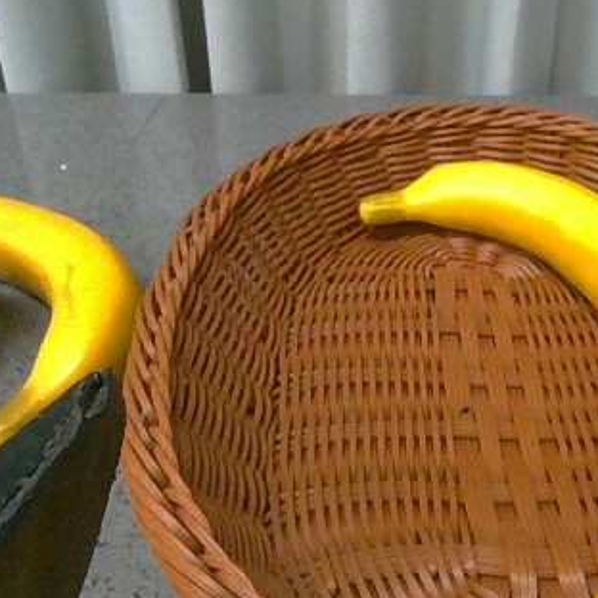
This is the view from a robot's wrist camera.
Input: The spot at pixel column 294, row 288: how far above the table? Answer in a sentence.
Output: Relative to the table, the height of the spot at pixel column 294, row 288 is 1.5 cm.
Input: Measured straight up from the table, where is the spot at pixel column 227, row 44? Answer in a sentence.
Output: The spot at pixel column 227, row 44 is 3.8 cm above the table.
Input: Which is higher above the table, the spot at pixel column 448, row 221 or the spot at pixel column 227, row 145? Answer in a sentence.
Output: The one that's higher is the spot at pixel column 448, row 221.
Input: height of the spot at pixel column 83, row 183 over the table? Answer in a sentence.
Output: Relative to the table, the height of the spot at pixel column 83, row 183 is 0.0 cm.
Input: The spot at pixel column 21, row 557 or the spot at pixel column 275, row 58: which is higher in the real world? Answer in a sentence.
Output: Of the spot at pixel column 21, row 557 and the spot at pixel column 275, row 58, the spot at pixel column 21, row 557 is higher.
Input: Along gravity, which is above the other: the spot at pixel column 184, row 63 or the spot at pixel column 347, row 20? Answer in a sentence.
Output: Of the spot at pixel column 184, row 63 and the spot at pixel column 347, row 20, the spot at pixel column 347, row 20 is higher.
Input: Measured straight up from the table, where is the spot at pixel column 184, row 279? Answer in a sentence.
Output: Measured up from the table, the spot at pixel column 184, row 279 is at 6.2 cm.
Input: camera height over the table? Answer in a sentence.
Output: The lens's height over the table is 22.7 cm.
